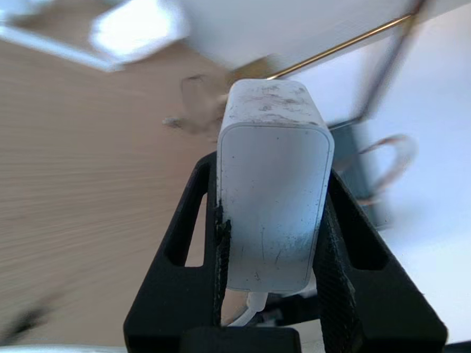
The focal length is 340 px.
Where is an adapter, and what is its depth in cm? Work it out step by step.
Position in the image: (273, 191)
Endpoints: (216, 183), (326, 190)
Span in pixels = sqrt((326 - 216)**2 + (190 - 183)**2) = 110 px
Physical span ~ 2.9 cm
Depth = focal length * physical span / span in pixels = 340 * 2.9 / 110 = 9.0 cm
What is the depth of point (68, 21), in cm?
43.3
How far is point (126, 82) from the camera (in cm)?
50.6
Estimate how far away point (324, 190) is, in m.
0.091
